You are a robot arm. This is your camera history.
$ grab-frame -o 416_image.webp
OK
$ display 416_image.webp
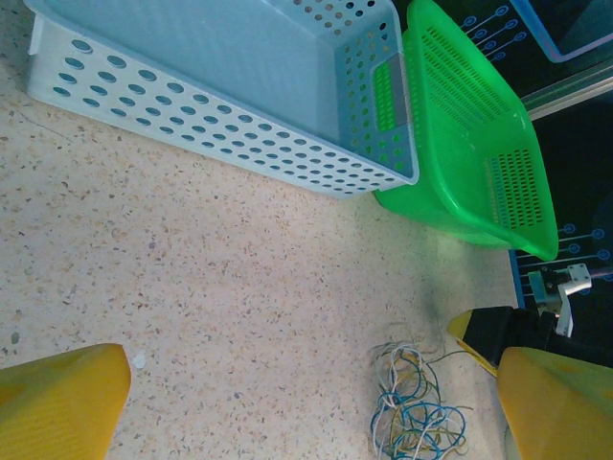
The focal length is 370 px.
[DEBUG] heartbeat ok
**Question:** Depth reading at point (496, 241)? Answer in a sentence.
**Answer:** From the lens, point (496, 241) is about 491 millimeters away.

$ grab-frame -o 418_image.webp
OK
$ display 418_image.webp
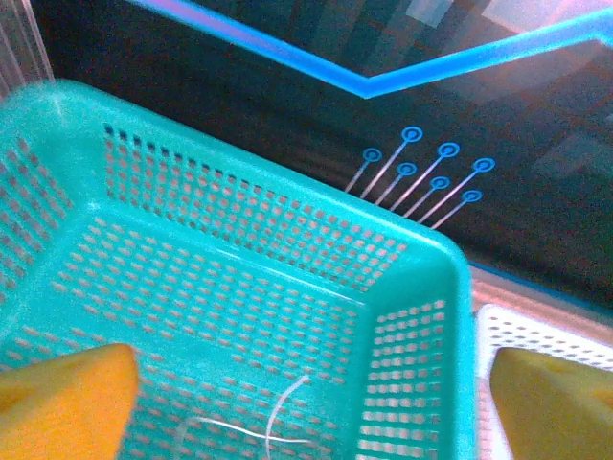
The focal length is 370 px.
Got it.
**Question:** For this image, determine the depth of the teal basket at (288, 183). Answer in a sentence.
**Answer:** From the lens, the teal basket at (288, 183) is about 281 millimeters away.

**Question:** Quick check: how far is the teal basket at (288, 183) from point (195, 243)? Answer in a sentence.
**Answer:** The teal basket at (288, 183) and point (195, 243) sit about 115 millimeters from each other.

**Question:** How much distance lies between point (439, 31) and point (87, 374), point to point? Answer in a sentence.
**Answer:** A string stretched from point (439, 31) to point (87, 374) would measure 270 millimeters.

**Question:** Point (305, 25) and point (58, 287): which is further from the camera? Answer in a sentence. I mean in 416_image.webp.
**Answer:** Of the two, point (305, 25) and point (58, 287), the farther is point (305, 25).

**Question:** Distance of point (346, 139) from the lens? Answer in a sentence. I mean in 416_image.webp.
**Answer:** The depth at point (346, 139) is 393 millimeters.

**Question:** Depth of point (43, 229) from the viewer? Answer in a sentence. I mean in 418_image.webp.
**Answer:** Seen from the camera, point (43, 229) lies at a depth of 284 millimeters.

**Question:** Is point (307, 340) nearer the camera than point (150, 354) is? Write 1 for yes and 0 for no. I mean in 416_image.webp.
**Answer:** 0

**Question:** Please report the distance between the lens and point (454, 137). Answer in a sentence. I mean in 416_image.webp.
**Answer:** Point (454, 137) has a depth from the camera of 608 millimeters.

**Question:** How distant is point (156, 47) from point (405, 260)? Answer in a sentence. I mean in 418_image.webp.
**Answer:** The distance separating point (405, 260) and point (156, 47) is roughly 268 millimeters.

